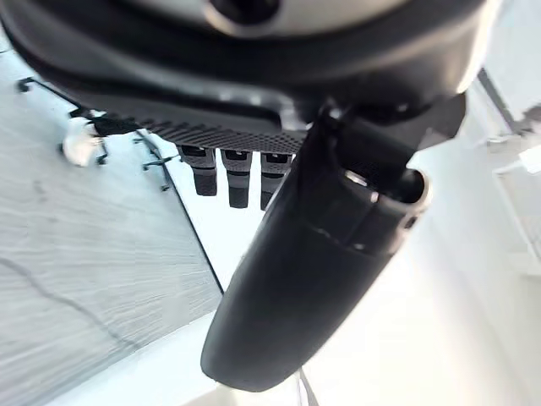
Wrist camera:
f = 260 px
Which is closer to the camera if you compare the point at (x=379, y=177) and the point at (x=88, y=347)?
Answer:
the point at (x=379, y=177)
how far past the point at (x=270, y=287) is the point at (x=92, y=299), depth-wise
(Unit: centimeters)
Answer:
103.8 cm
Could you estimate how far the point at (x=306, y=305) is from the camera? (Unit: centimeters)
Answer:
6.4 cm
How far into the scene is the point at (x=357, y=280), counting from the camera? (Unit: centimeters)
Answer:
6.0 cm
